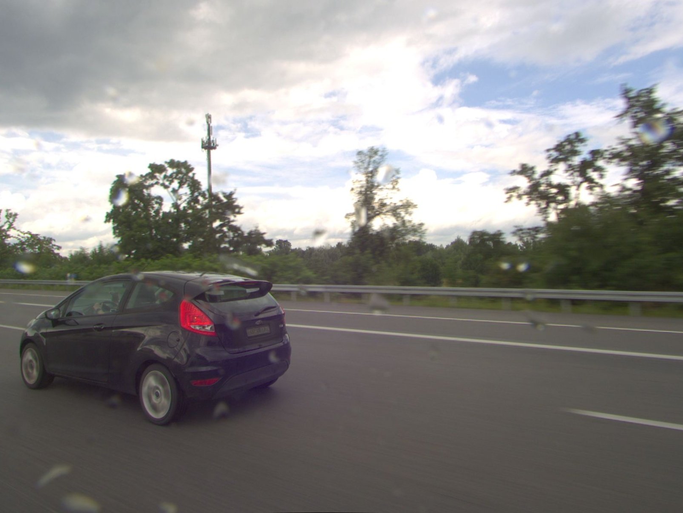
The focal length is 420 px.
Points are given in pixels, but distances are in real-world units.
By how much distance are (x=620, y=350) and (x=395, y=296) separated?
46.0 ft

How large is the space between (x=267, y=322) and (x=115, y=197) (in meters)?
41.1

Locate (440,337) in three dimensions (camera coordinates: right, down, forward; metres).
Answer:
(2.14, 1.70, 9.23)

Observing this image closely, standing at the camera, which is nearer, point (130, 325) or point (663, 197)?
point (130, 325)

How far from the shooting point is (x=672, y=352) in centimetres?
771

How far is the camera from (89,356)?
14.7 ft

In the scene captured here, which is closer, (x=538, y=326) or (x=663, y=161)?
(x=538, y=326)

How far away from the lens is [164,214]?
43981 millimetres

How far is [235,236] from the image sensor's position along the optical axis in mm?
35542

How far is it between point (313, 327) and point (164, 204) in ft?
146

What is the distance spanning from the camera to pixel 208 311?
4108 mm

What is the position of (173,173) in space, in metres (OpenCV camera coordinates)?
(-17.32, -8.18, 42.35)

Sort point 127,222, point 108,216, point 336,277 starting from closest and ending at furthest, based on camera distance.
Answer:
point 336,277
point 127,222
point 108,216

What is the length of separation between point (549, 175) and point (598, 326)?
2297 cm

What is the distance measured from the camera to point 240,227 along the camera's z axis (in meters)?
38.0

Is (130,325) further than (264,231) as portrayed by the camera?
No

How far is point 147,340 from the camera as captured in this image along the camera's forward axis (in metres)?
3.93

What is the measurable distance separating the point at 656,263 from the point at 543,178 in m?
14.5

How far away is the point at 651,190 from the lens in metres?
20.5

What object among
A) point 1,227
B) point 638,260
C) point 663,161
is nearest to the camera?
point 638,260

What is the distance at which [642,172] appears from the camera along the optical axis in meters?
22.9

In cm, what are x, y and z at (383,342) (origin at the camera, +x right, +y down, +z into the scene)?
(84, 168, 858)

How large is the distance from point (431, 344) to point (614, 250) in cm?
1228
